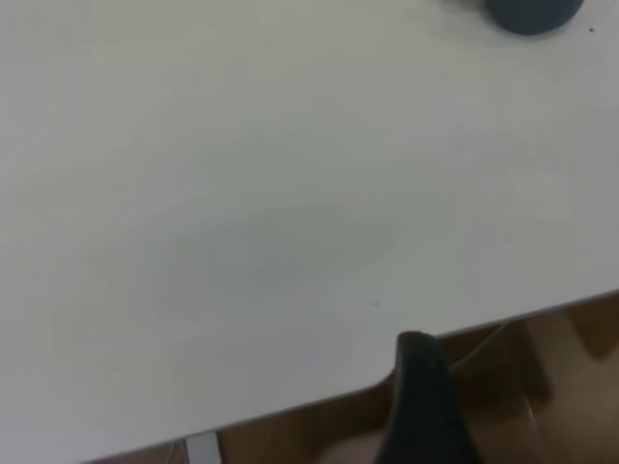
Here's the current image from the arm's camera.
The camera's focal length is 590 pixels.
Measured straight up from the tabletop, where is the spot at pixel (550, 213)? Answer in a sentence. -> It's 0.000 metres up.
